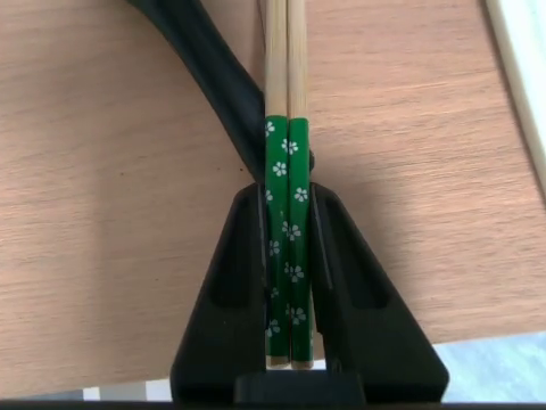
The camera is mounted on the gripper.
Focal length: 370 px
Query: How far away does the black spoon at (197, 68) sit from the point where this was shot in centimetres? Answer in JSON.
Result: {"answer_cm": 12.4}
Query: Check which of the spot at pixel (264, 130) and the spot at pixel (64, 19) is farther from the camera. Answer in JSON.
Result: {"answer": "spot at pixel (64, 19)"}
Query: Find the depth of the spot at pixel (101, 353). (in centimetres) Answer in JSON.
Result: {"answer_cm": 13.6}
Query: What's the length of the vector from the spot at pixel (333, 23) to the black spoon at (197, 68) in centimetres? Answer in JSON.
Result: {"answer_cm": 6.4}
